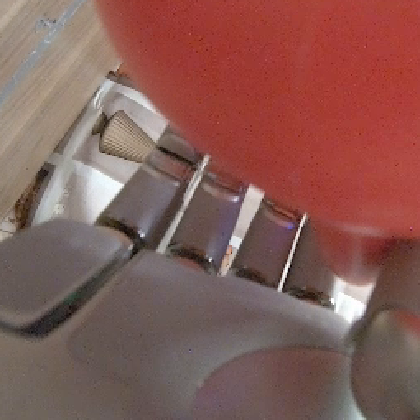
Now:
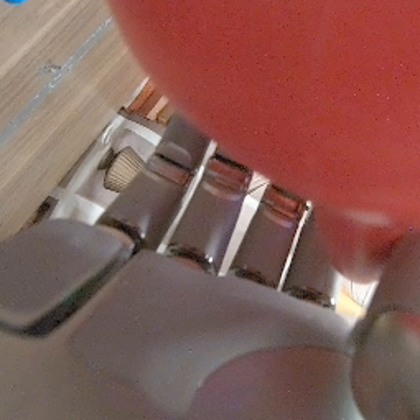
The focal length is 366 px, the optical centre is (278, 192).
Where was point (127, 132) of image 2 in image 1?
[118, 96]
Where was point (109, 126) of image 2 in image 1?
[99, 90]
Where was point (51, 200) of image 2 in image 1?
[49, 166]
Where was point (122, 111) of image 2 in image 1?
[111, 75]
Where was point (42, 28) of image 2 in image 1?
out of view
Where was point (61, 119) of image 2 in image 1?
[56, 79]
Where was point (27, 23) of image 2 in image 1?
out of view
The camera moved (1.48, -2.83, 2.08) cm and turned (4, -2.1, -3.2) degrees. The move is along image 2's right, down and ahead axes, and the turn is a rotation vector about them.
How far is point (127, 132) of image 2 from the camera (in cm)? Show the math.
Same point in image 1: (118, 96)
Lens distortion: small, but non-square pixels can throw off triangulation
Estimated depth ≈ 64.2 cm
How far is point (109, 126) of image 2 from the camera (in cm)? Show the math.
Same point in image 1: (99, 90)
Lens distortion: small, but non-square pixels can throw off triangulation
Estimated depth ≈ 63.1 cm
